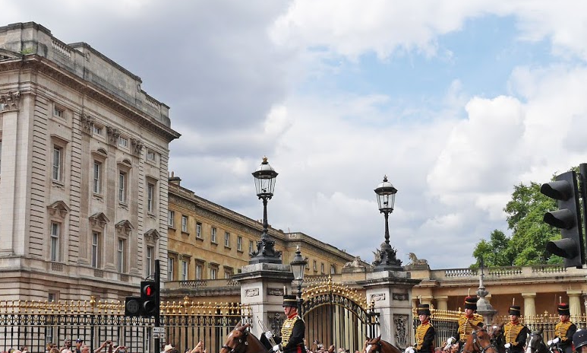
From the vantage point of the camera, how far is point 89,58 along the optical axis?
157 feet

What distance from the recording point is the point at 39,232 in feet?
139

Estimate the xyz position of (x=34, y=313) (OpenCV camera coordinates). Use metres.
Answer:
(-8.92, 4.69, 26.19)

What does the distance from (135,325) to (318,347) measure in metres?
9.32

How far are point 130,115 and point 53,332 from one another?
79.1 feet

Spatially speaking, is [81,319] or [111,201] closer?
[81,319]

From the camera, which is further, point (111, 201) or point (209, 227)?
point (209, 227)

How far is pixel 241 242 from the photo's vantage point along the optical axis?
74.9m

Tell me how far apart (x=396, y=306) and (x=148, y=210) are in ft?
107

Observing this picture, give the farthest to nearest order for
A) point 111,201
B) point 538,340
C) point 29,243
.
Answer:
point 111,201, point 29,243, point 538,340

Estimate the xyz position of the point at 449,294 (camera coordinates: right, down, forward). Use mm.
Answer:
(11423, 8676, 56935)

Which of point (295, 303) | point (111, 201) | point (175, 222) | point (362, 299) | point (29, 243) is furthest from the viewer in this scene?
point (175, 222)

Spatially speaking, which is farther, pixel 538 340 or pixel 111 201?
pixel 111 201

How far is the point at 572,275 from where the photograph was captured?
2114 inches

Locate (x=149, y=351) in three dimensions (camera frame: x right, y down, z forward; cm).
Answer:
(-591, 717, 3137)

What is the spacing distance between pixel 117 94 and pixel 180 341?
1797 centimetres

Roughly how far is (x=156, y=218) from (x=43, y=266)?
1353 cm

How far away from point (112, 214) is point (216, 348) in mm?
23792

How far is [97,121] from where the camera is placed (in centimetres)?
4773

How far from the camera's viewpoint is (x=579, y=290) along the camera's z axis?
177 ft

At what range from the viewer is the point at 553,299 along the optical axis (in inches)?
2217

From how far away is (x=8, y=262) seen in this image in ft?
133

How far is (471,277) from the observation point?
2210 inches
